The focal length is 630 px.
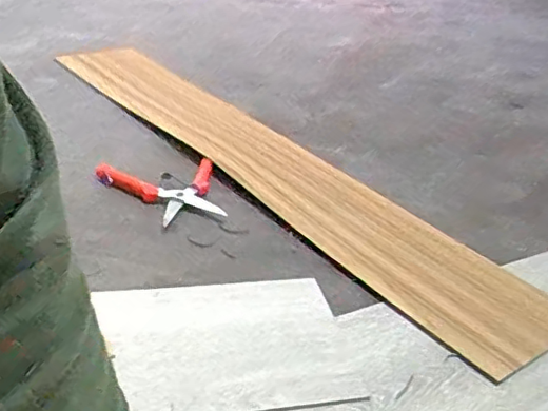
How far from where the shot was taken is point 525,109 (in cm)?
104.4

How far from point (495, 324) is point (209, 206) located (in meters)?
0.312

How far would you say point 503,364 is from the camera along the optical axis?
1.743 feet

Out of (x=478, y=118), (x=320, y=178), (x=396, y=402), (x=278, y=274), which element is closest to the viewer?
(x=396, y=402)

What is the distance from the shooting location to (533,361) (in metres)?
0.537

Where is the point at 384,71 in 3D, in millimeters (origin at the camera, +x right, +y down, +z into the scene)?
(197, -241, 1140)

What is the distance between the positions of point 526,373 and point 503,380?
22mm

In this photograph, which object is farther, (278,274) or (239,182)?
(239,182)

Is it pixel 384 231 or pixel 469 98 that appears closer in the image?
pixel 384 231

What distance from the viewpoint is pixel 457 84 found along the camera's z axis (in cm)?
109.7

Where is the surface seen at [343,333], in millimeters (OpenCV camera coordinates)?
(59, 110, 547)

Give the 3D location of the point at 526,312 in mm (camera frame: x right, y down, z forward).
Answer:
(234, 99, 593)

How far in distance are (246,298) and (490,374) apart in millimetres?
217

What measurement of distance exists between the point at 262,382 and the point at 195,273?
152mm

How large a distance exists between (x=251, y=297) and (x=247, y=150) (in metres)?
0.295

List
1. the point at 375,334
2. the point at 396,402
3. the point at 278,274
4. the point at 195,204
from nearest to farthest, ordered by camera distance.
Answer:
the point at 396,402
the point at 375,334
the point at 278,274
the point at 195,204

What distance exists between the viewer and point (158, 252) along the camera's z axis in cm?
62.2

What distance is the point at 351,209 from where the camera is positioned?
28.62 inches

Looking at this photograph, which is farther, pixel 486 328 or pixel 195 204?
pixel 195 204

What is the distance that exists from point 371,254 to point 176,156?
0.972 ft

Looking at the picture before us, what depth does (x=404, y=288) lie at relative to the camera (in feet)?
1.998

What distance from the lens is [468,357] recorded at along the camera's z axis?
21.23 inches

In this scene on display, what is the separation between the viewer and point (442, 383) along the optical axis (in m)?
0.510
